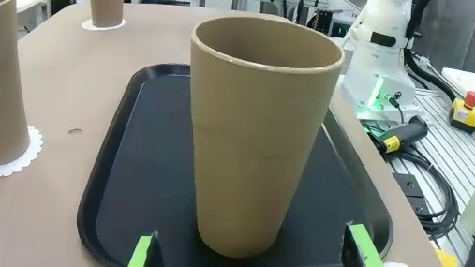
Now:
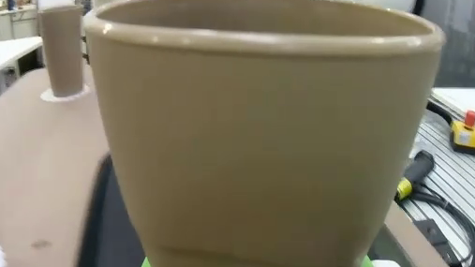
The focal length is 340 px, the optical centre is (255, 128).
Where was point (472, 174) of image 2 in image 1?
[462, 148]
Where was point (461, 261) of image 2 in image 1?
[432, 216]
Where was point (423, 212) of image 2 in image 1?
[406, 168]
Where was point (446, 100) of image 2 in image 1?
[454, 80]
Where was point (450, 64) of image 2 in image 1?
[474, 53]
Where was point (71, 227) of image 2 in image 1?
[102, 121]
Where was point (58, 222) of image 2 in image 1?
[91, 117]
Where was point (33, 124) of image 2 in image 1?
[73, 46]
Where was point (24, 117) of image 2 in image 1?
[66, 40]
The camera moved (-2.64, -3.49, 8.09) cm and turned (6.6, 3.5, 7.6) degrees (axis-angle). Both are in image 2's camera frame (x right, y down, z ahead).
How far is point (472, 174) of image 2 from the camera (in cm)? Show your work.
Match in image 1: (462, 148)
Lens distortion: too large to triangulate
Depth ≈ 65.0 cm
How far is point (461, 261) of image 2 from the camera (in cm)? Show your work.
Match in image 1: (432, 216)
Lens distortion: too large to triangulate
Depth ≈ 41.2 cm
